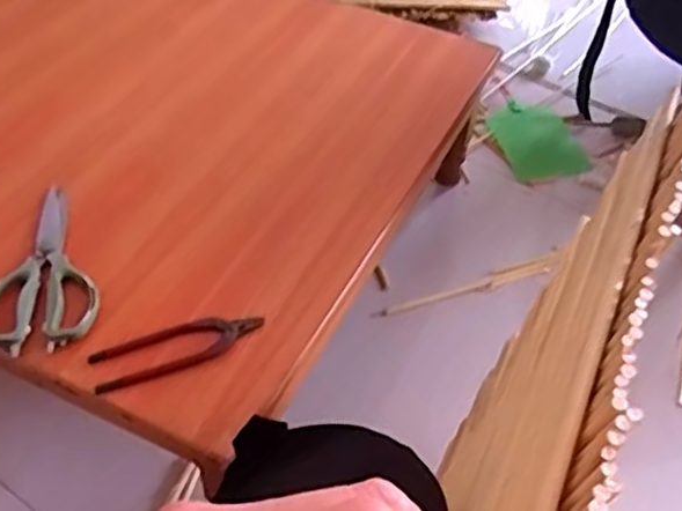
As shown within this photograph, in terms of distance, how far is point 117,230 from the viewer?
798mm

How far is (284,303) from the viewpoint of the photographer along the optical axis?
73.6cm

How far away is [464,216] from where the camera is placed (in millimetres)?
1178

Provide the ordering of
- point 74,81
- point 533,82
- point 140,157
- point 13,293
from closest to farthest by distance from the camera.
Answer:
1. point 13,293
2. point 140,157
3. point 74,81
4. point 533,82

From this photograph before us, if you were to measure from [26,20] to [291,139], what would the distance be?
469mm

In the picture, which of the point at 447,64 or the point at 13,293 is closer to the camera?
the point at 13,293

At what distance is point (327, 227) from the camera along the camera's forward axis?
801 mm

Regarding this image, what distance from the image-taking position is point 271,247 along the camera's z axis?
786 mm

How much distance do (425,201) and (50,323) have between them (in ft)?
2.15

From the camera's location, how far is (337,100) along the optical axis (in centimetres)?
96.6

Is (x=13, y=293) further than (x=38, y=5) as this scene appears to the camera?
No

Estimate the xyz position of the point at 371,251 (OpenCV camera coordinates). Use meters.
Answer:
(0.031, -0.004, 0.787)

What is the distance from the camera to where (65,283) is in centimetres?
74.0

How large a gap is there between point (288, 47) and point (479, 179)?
0.38m

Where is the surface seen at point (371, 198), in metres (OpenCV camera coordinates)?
(0.033, -0.062, 0.822)

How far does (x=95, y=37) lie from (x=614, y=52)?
90.3 centimetres

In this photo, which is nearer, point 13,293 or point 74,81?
point 13,293

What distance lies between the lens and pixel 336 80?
99.7cm

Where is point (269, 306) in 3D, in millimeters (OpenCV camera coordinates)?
(-69, 50, 734)

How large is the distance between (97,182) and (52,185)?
0.173 feet

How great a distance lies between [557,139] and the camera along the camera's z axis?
128.2 cm

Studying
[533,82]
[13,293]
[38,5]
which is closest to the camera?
[13,293]

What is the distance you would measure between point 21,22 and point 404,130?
1.894ft
